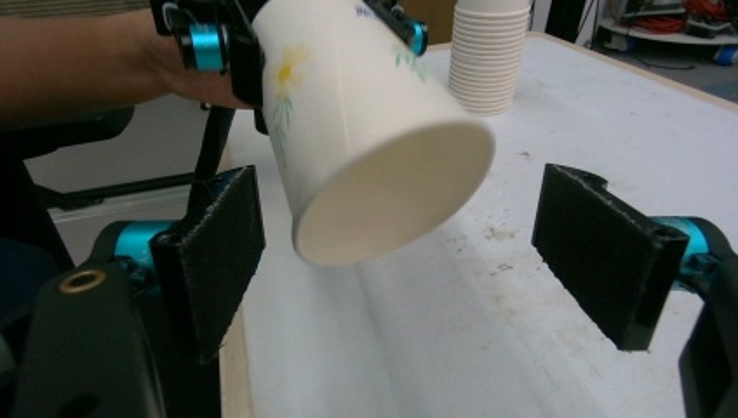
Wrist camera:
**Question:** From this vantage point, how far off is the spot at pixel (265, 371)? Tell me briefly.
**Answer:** Depth: 0.194 meters.

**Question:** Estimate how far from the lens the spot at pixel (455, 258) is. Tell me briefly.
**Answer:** The depth is 0.247 meters.

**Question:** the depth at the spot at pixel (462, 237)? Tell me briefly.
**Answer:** Roughly 0.262 meters.

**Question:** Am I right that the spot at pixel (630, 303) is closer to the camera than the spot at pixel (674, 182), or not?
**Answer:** Yes

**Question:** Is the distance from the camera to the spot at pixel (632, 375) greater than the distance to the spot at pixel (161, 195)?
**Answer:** No

